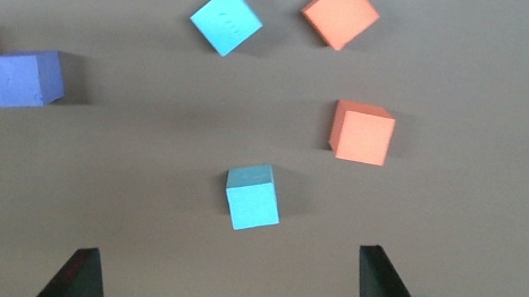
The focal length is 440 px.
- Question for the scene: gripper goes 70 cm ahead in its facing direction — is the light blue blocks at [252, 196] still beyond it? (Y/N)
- N
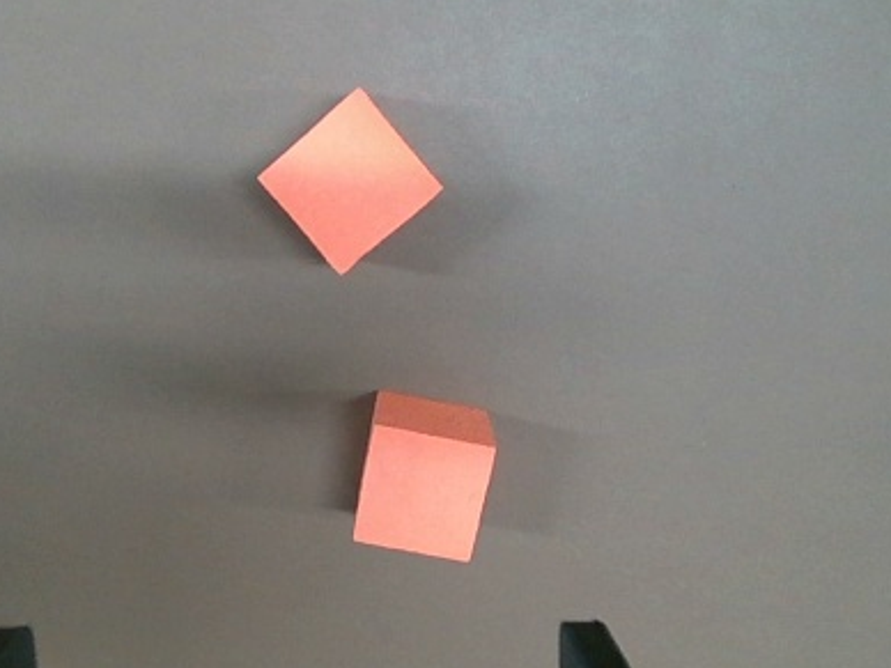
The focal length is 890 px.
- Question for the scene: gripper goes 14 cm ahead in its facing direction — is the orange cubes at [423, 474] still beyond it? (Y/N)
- Y
